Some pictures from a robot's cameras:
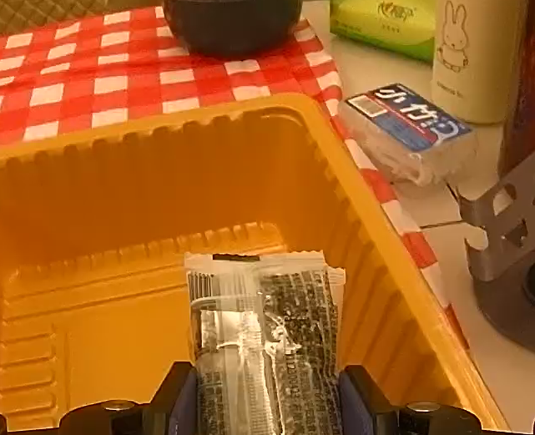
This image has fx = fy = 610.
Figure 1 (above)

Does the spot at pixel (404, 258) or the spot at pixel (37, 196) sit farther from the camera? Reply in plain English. Comparing the spot at pixel (37, 196) and the spot at pixel (404, 258), the more distant object is the spot at pixel (37, 196).
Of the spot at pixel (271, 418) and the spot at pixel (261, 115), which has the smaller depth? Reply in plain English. When the spot at pixel (271, 418) and the spot at pixel (261, 115) are compared by distance to the camera, the closer is the spot at pixel (271, 418).
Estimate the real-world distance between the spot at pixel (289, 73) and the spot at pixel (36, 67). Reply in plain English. The straight-line distance between the spot at pixel (289, 73) and the spot at pixel (36, 67) is 24.9 cm.
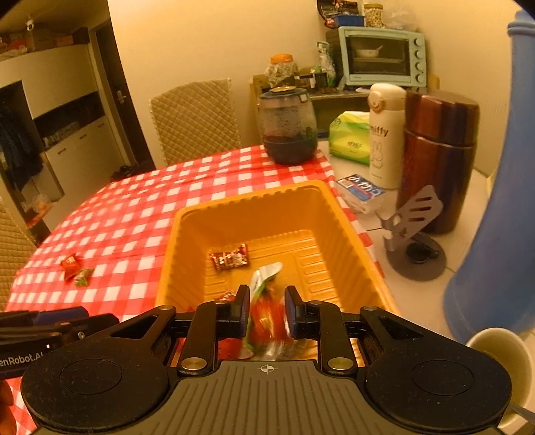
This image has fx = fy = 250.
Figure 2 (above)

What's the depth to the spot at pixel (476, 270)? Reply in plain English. The camera is separated from the spot at pixel (476, 270) by 17.4 cm.
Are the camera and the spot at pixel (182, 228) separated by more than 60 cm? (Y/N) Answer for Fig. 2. N
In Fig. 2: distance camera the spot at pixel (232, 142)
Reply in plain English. Along the camera's viewing axis, the spot at pixel (232, 142) is 119.5 cm out.
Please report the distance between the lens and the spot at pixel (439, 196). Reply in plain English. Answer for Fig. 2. By my estimate, the spot at pixel (439, 196) is 27.6 cm from the camera.
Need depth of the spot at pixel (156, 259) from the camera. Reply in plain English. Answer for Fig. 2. Along the camera's viewing axis, the spot at pixel (156, 259) is 37.1 cm out.
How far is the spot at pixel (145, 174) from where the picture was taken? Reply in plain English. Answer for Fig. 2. The camera is separated from the spot at pixel (145, 174) by 68.0 cm.
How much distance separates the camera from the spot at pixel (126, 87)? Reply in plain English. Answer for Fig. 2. The distance from the camera to the spot at pixel (126, 87) is 241.9 cm.
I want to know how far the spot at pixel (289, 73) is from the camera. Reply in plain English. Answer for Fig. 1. The distance from the camera to the spot at pixel (289, 73) is 49.1 cm.
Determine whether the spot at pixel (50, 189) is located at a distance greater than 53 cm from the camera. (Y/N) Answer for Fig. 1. N
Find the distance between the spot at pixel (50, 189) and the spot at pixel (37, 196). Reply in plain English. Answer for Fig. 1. The direct distance between the spot at pixel (50, 189) and the spot at pixel (37, 196) works out to 0.9 cm.
